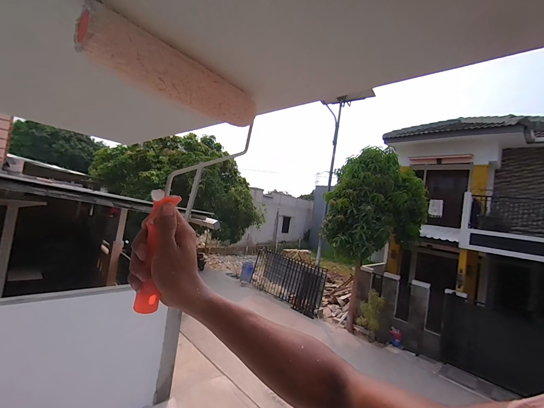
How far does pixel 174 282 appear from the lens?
1.058ft

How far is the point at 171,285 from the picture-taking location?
323 mm

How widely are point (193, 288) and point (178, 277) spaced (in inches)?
1.00

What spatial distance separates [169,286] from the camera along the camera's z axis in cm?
32.3

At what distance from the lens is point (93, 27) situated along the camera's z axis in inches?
9.29

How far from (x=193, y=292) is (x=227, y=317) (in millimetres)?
57

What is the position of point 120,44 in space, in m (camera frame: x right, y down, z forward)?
(-0.151, -0.158, 0.256)

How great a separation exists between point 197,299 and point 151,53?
0.291 metres

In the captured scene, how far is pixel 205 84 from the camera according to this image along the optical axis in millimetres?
336

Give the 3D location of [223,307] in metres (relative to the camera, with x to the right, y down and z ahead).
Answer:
(-0.065, 0.137, 0.345)

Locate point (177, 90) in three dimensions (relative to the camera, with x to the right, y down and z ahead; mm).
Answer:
(-115, -138, 313)

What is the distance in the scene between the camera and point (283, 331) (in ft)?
1.189

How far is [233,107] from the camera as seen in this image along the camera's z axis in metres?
0.377

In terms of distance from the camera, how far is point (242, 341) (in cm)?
34.7

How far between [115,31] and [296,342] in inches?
16.43

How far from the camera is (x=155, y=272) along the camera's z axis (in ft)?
1.052
